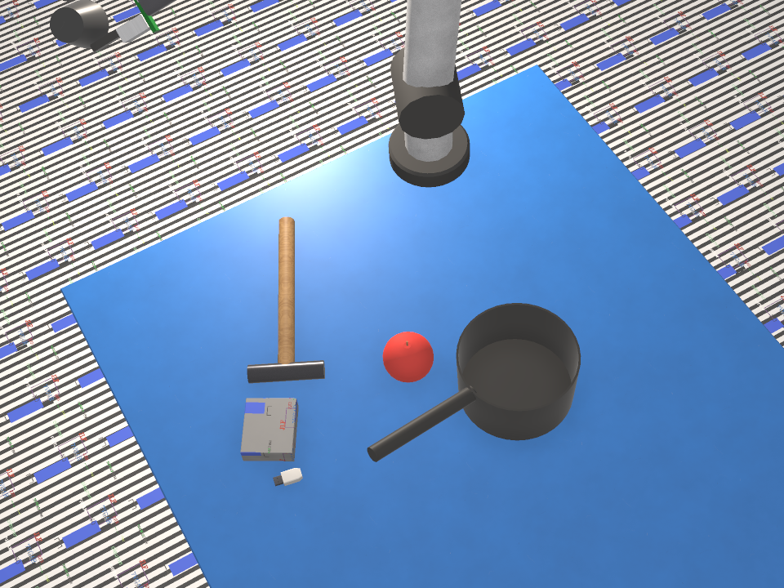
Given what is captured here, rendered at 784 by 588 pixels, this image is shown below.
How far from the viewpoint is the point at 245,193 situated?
283.3 cm

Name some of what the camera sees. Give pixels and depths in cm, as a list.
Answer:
- box [269,429]: 172.8 cm
- plug [288,477]: 170.8 cm

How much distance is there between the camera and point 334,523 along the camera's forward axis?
5.507ft

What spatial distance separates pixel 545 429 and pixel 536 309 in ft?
0.550

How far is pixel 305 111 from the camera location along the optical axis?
2956mm

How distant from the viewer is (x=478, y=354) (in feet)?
5.917

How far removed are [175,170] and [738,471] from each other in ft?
5.337

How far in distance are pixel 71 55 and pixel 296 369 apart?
1630mm

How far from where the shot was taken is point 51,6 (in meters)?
3.189

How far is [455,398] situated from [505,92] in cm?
64.0

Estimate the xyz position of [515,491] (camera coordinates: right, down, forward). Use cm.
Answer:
(16.9, 26.9, 169.1)

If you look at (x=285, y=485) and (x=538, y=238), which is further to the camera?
(x=538, y=238)

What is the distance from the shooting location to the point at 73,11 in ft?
5.379

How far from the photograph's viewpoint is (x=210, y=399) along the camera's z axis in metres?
1.790

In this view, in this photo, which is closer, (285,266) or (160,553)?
(285,266)

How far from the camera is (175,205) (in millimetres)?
2824

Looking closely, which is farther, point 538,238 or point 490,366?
point 538,238

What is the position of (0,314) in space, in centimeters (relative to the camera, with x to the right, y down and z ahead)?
(-84.9, 4.5, 268.8)
